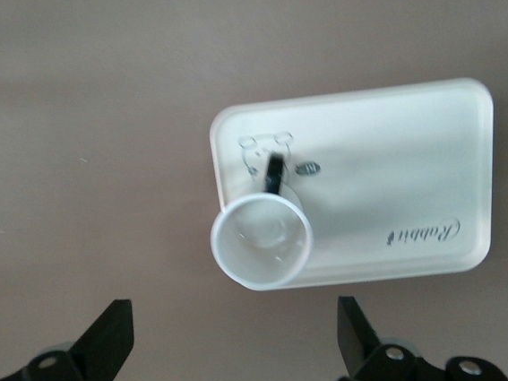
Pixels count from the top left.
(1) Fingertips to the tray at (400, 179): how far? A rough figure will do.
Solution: I'd put it at 12 in.
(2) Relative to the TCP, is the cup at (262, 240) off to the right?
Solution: yes
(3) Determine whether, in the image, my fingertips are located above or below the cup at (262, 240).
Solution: In the image, the fingertips are below the cup at (262, 240).
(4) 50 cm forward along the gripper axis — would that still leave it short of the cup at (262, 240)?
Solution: no
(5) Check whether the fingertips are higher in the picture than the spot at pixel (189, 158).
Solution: No.
